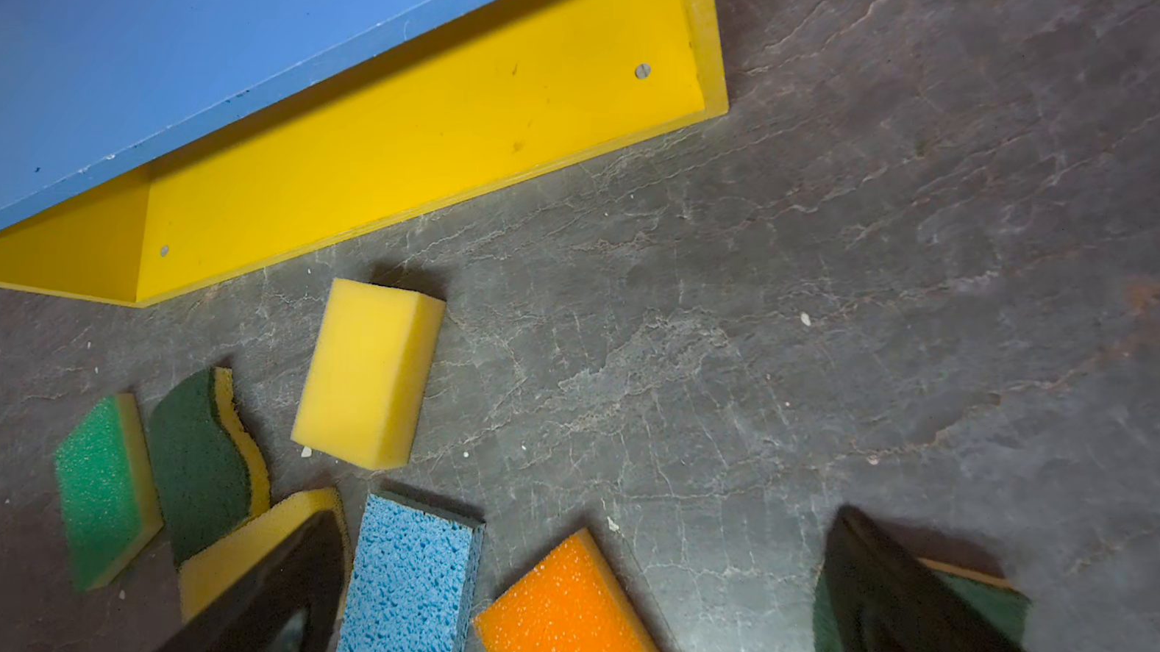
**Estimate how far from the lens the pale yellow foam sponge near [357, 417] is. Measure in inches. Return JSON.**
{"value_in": 11.6}

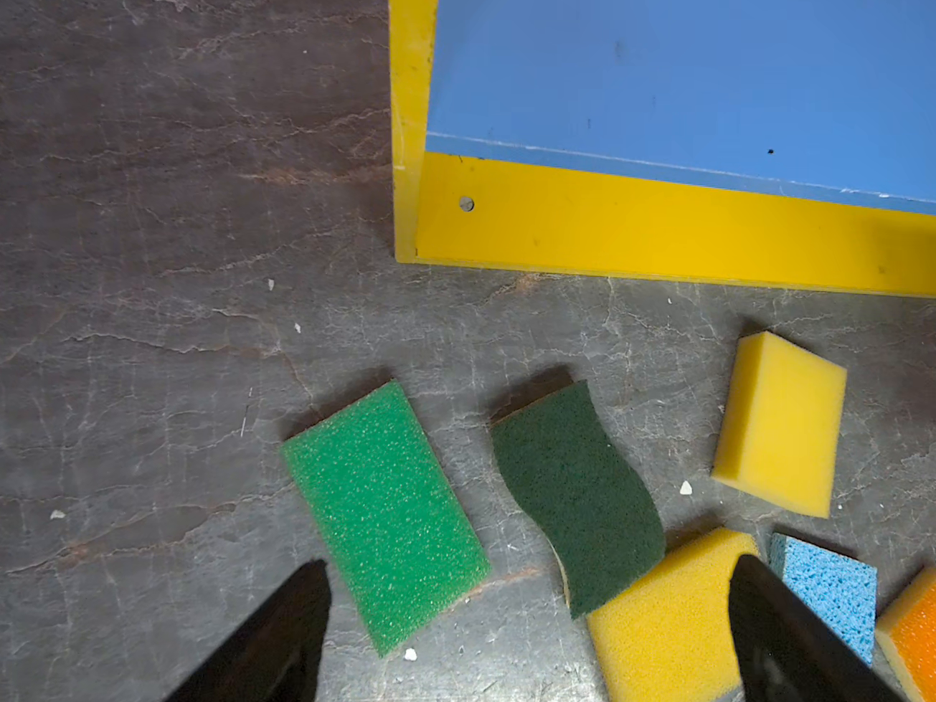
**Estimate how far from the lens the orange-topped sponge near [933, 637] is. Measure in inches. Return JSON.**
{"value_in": 12.9}

